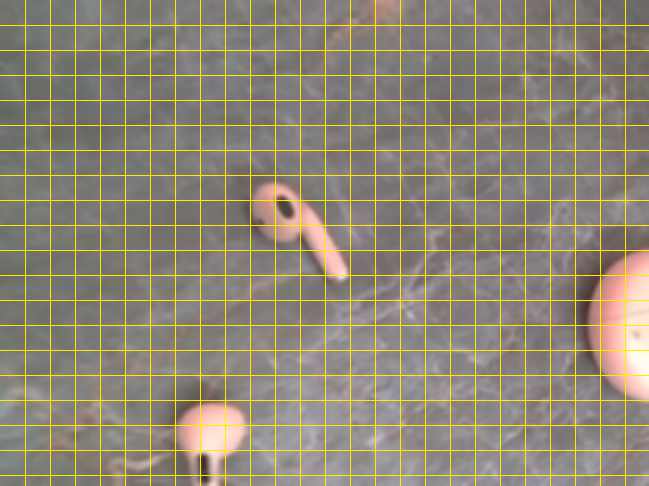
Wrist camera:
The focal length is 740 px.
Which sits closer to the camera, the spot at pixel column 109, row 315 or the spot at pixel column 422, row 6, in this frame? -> The spot at pixel column 109, row 315.
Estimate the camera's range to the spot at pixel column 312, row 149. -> Roughly 8.3 in.
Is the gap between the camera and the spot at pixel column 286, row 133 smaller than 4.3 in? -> No.
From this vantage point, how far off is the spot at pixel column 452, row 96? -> Roughly 8.9 in.
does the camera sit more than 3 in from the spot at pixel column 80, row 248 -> Yes.
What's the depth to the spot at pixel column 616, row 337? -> Roughly 8.4 in.
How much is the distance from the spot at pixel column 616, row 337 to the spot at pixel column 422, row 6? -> Roughly 4.6 in.
